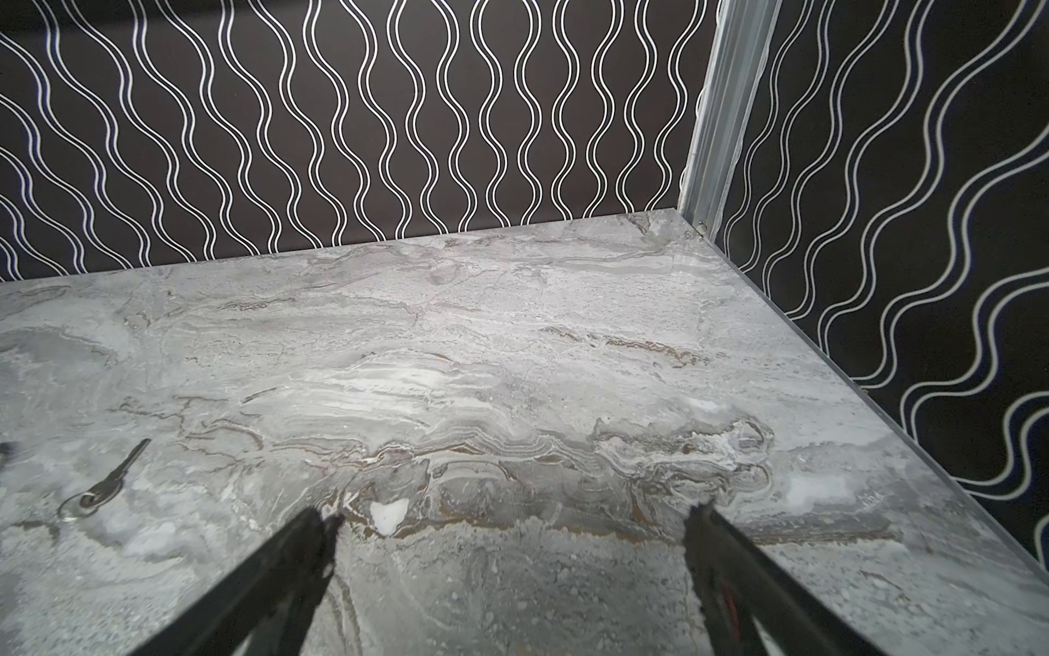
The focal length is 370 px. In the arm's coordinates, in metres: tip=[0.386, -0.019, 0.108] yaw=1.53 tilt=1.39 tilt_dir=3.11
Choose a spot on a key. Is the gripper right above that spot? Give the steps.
Key: at (107, 488)
Going straight down, the gripper lands at: (517, 647)
Gap right in the picture: about -0.248 m
Gap up in the picture: about 0.078 m
Picture right, in the arm's axes = (cos(yaw), sin(yaw)) = (cos(1.53), sin(1.53)) = (0.041, 0.999)
Picture up, in the arm's axes = (-sin(yaw), cos(yaw)) = (-0.999, 0.041)
Move = gap right * picture right + gap up * picture up = -0.248 * (0.041, 0.999) + 0.078 * (-0.999, 0.041) = (-0.088, -0.245) m
Goal = tip + move = (0.386, -0.019) + (-0.088, -0.245) = (0.298, -0.264) m
Distance to move = sqrt((-0.088)^2 + (-0.245)^2) = 0.260 m
Lined up (within 0.02 m)? 0.260 >= 0.02, so no
